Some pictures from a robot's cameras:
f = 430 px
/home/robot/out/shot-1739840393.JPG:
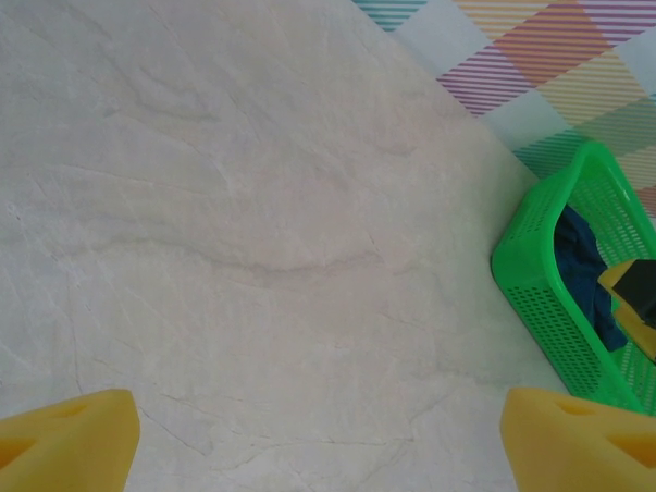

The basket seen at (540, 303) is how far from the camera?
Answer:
503 mm
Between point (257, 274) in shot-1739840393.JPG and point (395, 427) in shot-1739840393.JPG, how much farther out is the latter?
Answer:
54 mm
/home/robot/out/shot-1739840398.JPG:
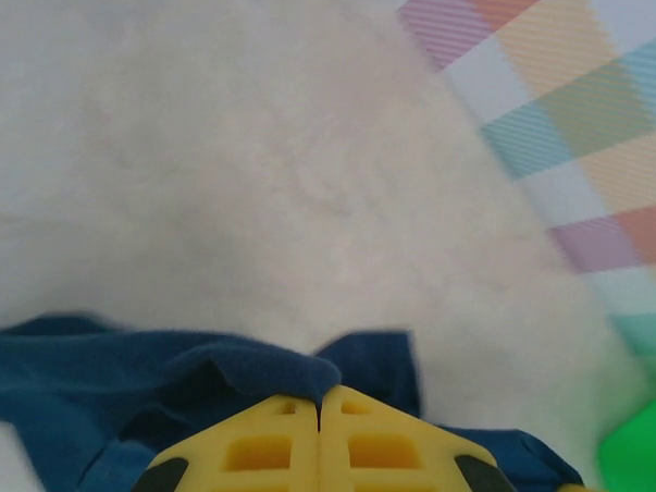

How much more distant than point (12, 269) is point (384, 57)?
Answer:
205 mm
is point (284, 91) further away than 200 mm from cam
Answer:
yep
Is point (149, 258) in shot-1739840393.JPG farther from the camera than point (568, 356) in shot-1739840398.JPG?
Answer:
nope
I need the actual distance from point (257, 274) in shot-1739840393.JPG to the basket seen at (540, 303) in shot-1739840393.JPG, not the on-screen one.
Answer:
344 mm
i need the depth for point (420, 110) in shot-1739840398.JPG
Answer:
501 mm
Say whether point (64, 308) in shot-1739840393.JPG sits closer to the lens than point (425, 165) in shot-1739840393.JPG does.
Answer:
yep
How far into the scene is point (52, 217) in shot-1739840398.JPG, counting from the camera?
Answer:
298 mm
